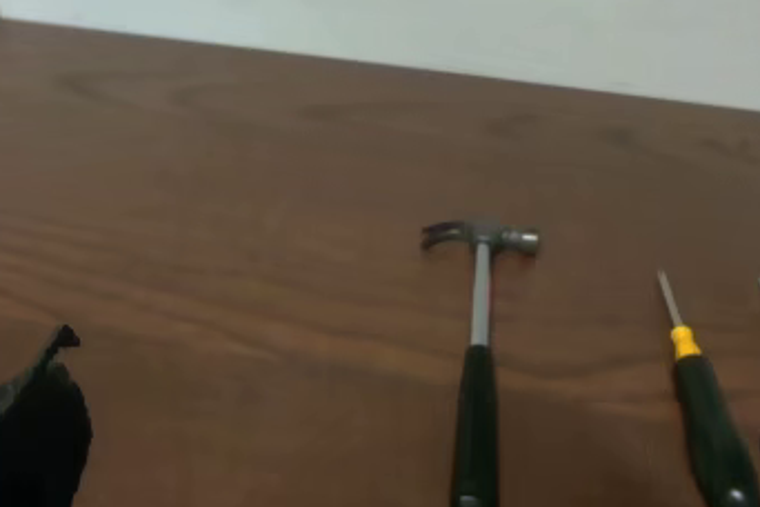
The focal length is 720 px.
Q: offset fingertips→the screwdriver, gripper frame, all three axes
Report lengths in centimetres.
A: That's 11.7 cm right, 15.5 cm down and 13.5 cm forward.
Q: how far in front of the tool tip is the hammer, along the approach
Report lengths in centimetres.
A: Around 28.3 cm forward.
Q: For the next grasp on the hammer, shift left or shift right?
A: That's right.
